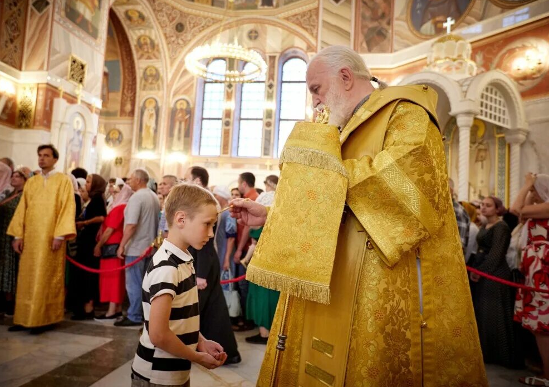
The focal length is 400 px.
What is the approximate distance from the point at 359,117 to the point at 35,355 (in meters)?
3.39

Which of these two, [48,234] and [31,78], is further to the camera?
[31,78]

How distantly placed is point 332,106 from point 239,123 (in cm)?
1607

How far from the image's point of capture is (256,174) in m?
16.5

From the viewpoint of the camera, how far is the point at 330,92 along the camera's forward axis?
1.72m

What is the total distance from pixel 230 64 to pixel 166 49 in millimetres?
2790

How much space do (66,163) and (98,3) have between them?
5310 mm

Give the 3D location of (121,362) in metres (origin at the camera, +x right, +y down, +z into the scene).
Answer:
(-1.28, 1.41, 3.30)

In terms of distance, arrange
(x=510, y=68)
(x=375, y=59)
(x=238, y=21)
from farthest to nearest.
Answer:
1. (x=238, y=21)
2. (x=375, y=59)
3. (x=510, y=68)

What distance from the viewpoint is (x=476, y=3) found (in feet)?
35.7

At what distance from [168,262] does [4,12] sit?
12268 millimetres

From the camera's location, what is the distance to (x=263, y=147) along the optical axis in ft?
55.3

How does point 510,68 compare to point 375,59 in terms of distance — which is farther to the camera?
point 375,59

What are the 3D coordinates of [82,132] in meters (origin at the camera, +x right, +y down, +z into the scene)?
(-5.80, -1.84, 12.01)

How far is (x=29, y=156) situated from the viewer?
34.4 feet

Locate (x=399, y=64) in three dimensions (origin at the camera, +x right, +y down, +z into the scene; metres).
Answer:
(3.94, -4.07, 12.55)

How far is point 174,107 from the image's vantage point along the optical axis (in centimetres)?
1755

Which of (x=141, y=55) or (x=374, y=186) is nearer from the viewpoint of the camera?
(x=374, y=186)

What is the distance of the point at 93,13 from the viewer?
1229cm

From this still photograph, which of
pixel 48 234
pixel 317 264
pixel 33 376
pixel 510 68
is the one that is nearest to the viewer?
pixel 317 264

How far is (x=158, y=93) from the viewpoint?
1744cm

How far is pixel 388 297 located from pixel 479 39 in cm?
1125

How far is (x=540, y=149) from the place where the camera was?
339 inches
